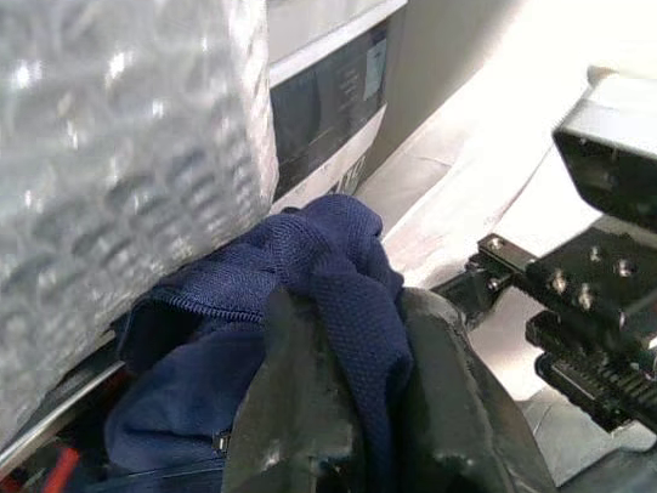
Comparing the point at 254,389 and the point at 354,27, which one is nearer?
the point at 254,389

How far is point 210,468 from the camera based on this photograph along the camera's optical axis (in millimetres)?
117

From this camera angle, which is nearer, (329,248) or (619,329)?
(329,248)

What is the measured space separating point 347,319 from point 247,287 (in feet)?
0.124

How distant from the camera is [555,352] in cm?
17.5

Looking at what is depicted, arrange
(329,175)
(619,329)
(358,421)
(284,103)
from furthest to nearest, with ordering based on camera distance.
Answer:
(329,175)
(284,103)
(619,329)
(358,421)

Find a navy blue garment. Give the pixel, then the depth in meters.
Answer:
(236, 327), 0.105 meters

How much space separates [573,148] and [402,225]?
331 mm

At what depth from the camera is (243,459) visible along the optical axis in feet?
0.197

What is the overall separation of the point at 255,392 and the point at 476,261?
0.148 m

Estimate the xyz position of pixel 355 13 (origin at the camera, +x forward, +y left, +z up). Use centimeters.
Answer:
(28.4, -1.5, 13.2)

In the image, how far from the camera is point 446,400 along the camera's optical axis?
0.062 metres

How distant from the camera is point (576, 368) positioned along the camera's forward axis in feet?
0.544

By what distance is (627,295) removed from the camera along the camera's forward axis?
142mm

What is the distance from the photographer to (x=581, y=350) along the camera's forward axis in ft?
0.533

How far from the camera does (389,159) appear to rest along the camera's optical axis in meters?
0.498

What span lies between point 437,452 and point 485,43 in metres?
0.394

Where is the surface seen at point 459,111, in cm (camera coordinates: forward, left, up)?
(42.2, -11.1, 11.4)
